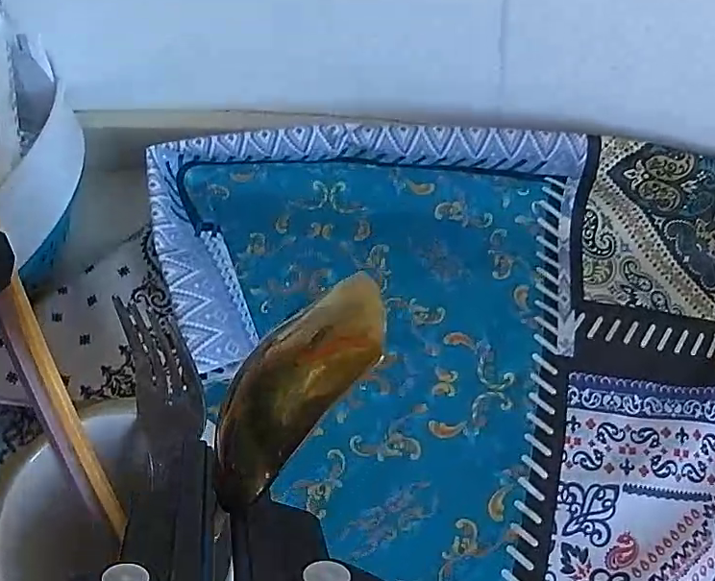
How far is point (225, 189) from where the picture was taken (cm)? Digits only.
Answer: 33.2
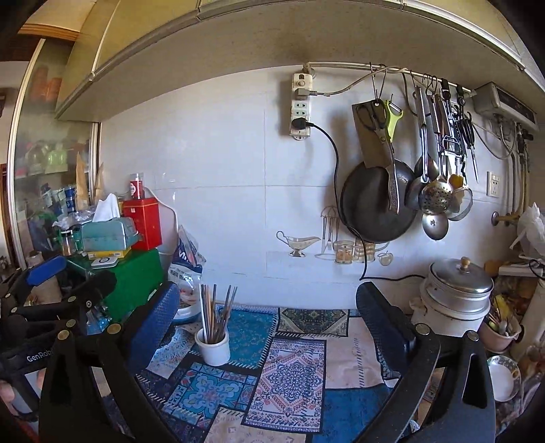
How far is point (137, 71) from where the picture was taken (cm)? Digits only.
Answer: 41.0
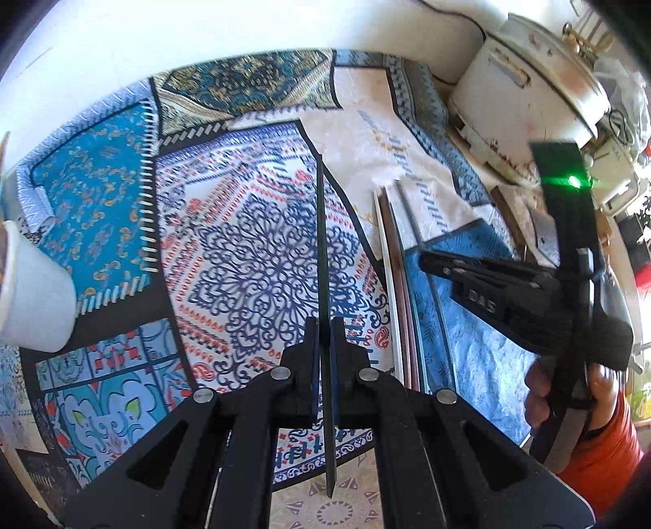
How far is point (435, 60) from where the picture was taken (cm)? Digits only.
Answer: 30.6
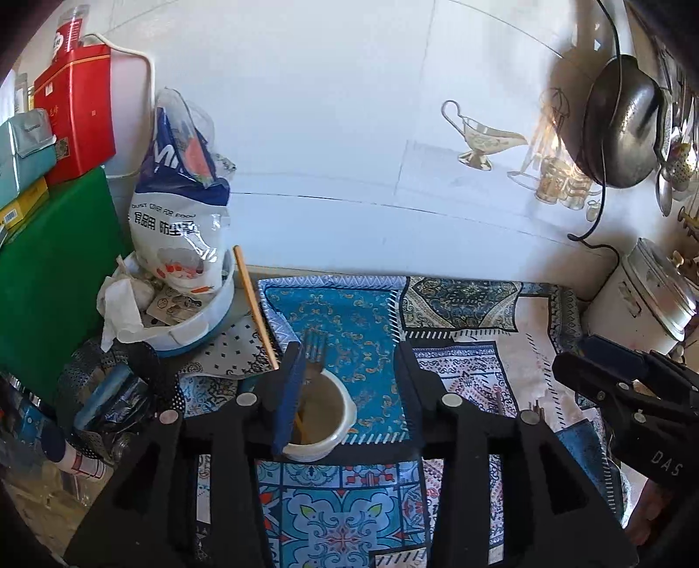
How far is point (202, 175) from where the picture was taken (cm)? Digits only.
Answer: 19.4
